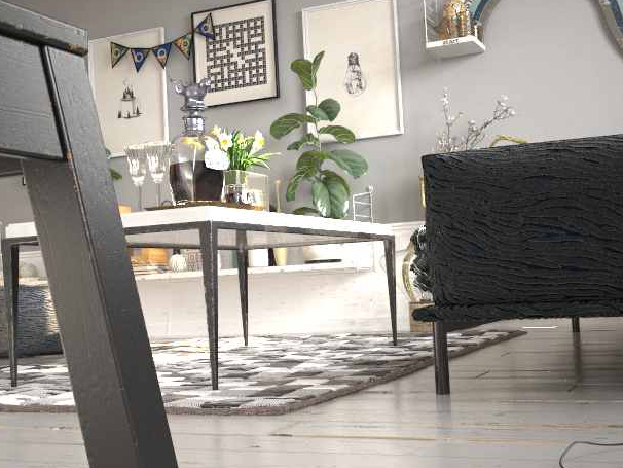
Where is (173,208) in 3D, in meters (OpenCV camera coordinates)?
(-0.39, -0.07, 2.59)

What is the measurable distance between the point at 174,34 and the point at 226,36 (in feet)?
1.32

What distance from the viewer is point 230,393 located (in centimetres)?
234

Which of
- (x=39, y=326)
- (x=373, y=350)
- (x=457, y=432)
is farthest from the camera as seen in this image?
(x=39, y=326)

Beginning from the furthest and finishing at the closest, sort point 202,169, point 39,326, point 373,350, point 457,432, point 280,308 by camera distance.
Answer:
point 280,308 → point 39,326 → point 373,350 → point 202,169 → point 457,432

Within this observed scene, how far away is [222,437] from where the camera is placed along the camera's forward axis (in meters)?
1.76

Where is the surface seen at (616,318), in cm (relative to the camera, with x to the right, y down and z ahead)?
(153, 42, 456)

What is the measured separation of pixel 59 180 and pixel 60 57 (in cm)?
8

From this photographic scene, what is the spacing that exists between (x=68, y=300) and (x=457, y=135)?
174 inches

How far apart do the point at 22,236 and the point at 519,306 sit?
1.49 meters

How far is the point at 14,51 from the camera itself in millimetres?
533

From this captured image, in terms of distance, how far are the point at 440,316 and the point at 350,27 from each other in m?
3.35

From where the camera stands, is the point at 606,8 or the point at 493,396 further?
the point at 606,8

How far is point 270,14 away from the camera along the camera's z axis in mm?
5429

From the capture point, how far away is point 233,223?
2.54m

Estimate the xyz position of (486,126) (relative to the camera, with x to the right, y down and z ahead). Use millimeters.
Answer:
(943, -581, 4880)

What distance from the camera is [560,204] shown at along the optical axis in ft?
6.61

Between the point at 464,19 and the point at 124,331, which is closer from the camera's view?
the point at 124,331

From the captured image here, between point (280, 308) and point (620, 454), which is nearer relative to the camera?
point (620, 454)

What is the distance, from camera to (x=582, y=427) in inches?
65.2

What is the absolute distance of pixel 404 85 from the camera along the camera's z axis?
16.7 ft

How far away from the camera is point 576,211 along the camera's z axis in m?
2.00

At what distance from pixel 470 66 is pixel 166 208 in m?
2.79
